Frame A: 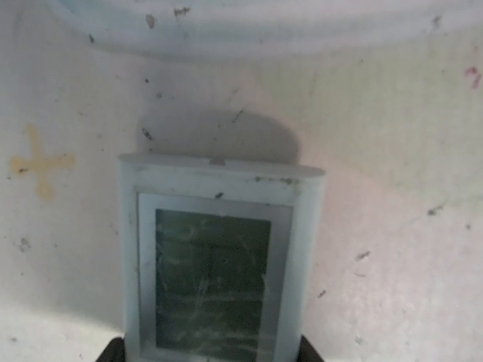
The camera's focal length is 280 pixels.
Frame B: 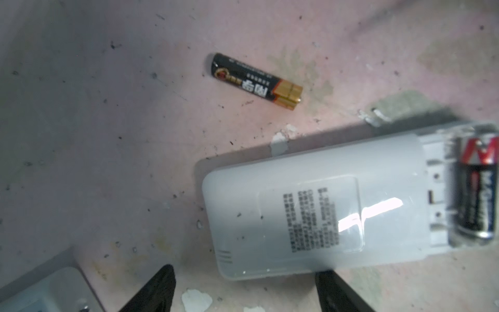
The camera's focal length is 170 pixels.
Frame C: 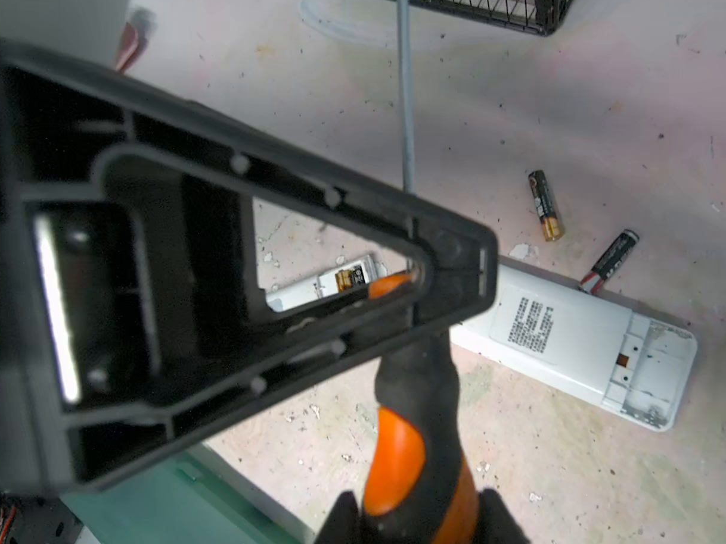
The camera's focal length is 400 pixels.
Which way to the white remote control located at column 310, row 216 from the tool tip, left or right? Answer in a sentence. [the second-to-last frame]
I'd say right.
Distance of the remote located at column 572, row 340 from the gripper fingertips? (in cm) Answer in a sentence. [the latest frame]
The remote located at column 572, row 340 is 16.1 cm away.
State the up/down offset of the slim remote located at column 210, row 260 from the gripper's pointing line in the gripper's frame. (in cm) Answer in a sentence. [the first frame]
It's 3.8 cm up.
